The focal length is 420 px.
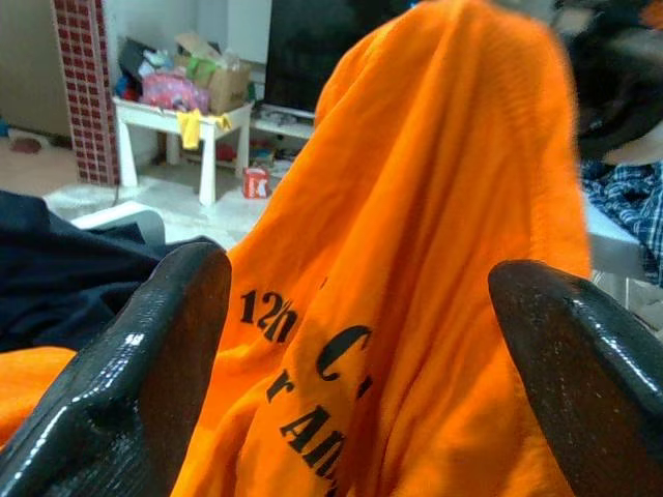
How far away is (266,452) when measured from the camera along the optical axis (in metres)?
0.152

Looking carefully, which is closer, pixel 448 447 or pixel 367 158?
pixel 448 447

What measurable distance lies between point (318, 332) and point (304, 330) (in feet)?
0.041

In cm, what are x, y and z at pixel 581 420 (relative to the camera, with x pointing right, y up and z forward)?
(4.1, -2.8, 7.1)

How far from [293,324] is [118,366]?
11.5 centimetres

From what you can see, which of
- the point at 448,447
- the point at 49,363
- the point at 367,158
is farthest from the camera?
the point at 49,363

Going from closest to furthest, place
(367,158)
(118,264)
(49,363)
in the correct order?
1. (367,158)
2. (49,363)
3. (118,264)

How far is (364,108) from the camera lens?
15.0 centimetres

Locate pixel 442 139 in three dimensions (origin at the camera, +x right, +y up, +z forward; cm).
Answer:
(3.5, 3.7, 13.9)

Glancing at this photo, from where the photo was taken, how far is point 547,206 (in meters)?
0.129

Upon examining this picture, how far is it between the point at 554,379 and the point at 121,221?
54.2cm

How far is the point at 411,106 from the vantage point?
146 mm

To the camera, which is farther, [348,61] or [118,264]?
[118,264]

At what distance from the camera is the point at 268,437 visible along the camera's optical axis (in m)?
0.153

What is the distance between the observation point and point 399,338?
15.1 centimetres

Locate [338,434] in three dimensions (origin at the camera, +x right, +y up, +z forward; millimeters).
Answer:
(0, -65, 152)

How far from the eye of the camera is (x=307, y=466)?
0.151 metres

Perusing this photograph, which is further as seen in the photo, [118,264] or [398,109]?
[118,264]

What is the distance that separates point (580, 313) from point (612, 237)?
501mm

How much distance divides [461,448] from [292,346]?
64 millimetres

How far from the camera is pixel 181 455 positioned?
75 mm

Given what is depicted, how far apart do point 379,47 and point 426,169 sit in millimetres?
46

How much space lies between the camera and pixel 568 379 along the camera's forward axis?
0.240ft
